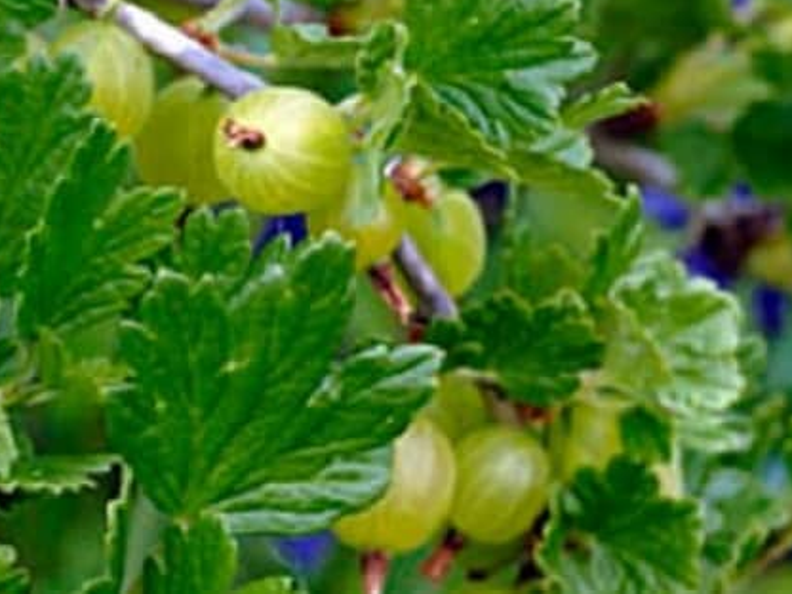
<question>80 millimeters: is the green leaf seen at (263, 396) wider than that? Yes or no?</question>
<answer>no</answer>
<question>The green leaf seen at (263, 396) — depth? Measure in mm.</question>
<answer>around 394 millimeters</answer>
